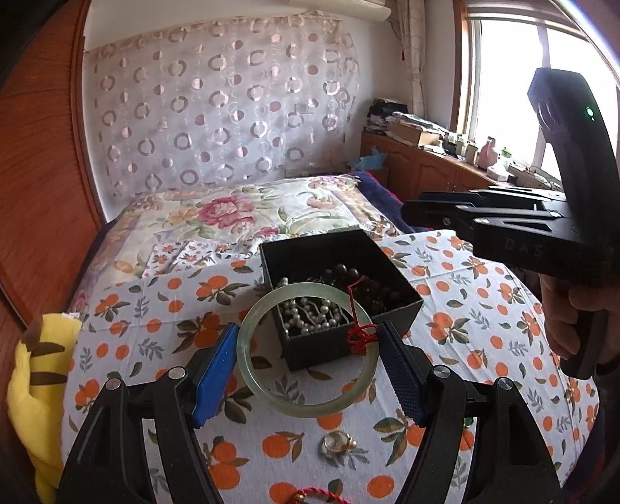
Q: Pixel (138, 109) vs pixel (159, 232): how much deeper into the scene is the first?
A: 1.1 feet
Q: Pixel (469, 289) is how far from the camera?
A: 0.9 feet
Q: Find the distance between pixel (370, 352) and pixel (469, 289).
A: 0.9 feet
Q: Pixel (430, 104) — depth?
A: 5.1 feet
Q: how far away is pixel (323, 172) from pixel (138, 109)
A: 5.8 feet
Q: What distance separates pixel (370, 352) from the camera?
A: 0.4 feet
Q: At what distance from the camera does pixel (323, 172) appear?
A: 6.9 feet
Q: If I'm looking through this camera, how far away is pixel (194, 126)?
A: 4.9 feet
